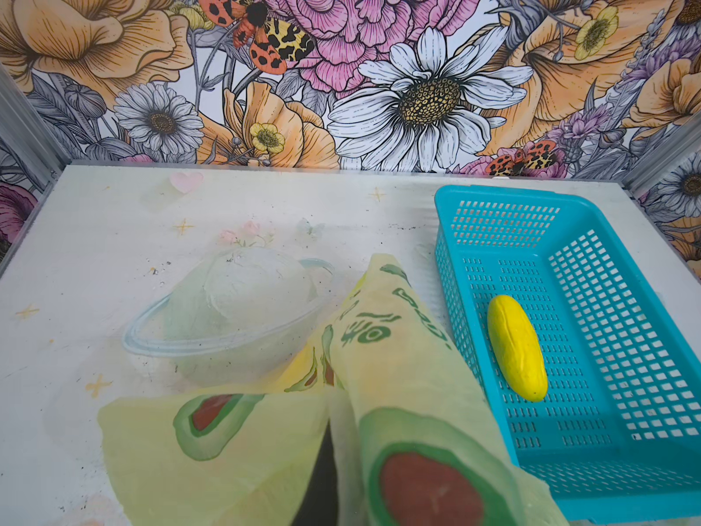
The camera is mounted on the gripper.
deeper object, the spot at (236,356) vs the spot at (569,251): spot at (569,251)
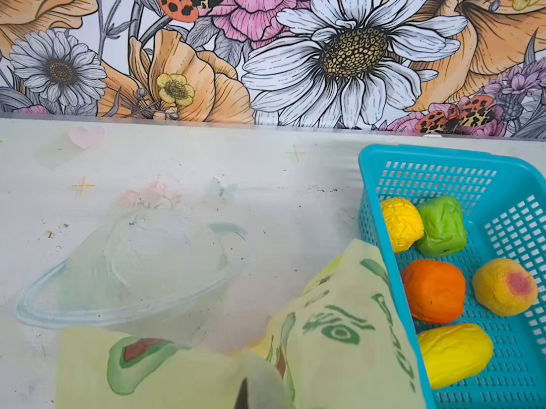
deeper object, the spot at (118,306) vs the spot at (428,151): spot at (428,151)
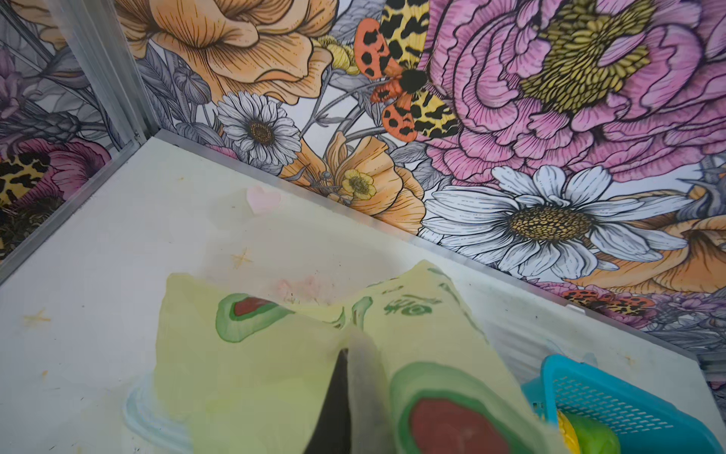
deeper object, the spot at (294,295) vs the spot at (434,89): spot at (294,295)
